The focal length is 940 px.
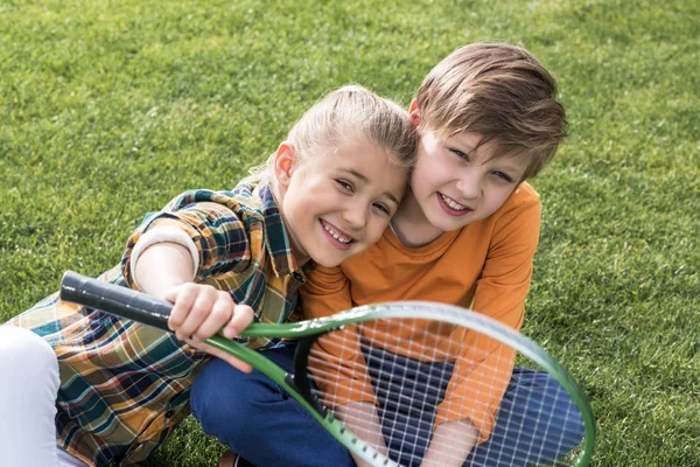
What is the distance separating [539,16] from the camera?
5.93m

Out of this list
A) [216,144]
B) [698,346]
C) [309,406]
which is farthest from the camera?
[216,144]

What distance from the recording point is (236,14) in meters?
5.47

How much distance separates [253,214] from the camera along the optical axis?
2.42 m

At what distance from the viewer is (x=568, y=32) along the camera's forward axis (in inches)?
227

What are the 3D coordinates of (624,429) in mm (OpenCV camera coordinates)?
(852, 606, 2912)

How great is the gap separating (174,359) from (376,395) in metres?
0.54

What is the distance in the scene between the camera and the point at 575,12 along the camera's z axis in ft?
19.8

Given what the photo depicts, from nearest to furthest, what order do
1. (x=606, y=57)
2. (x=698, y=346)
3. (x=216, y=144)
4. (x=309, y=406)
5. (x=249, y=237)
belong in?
(x=309, y=406), (x=249, y=237), (x=698, y=346), (x=216, y=144), (x=606, y=57)

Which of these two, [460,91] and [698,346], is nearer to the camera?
[460,91]

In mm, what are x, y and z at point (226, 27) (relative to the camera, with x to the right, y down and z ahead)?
(-703, -1177, 5363)

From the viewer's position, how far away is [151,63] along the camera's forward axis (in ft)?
16.1

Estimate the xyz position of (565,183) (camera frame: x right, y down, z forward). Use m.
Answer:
(0.97, -0.22, 4.24)

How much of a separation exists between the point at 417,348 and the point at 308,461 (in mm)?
428

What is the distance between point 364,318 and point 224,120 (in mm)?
2818

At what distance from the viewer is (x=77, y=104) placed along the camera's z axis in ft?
14.7

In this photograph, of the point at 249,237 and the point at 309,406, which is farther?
the point at 249,237

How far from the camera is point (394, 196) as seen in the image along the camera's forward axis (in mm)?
2445

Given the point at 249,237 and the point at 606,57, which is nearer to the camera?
the point at 249,237

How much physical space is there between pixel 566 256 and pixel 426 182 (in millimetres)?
1494

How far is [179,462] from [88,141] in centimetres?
193

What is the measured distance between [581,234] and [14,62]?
2.94 metres

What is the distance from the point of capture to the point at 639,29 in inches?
231
